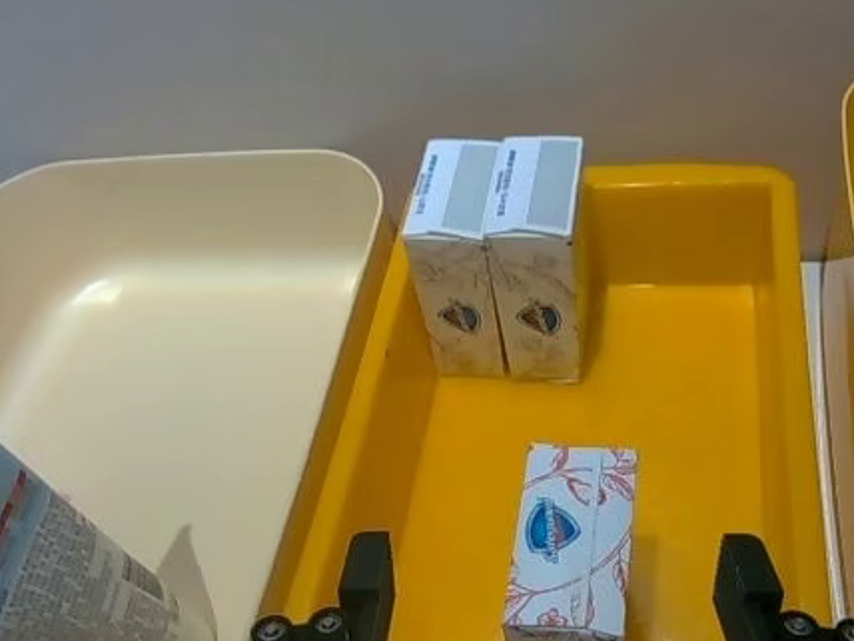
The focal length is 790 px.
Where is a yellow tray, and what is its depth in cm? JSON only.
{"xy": [693, 384], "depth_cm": 37.8}
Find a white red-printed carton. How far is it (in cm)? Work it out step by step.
Location: (573, 540)
Edges: (514, 550), (630, 559)
Span in the image = sqrt((630 - 514)^2 + (559 - 550)^2) = 116 px
Actual span: about 3.4 cm
Depth = focal length * actual span / span in the image = 790 * 3.4 / 116 = 23.2 cm
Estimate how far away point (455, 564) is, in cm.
34.7
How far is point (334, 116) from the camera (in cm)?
38.7
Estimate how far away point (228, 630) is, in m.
0.35
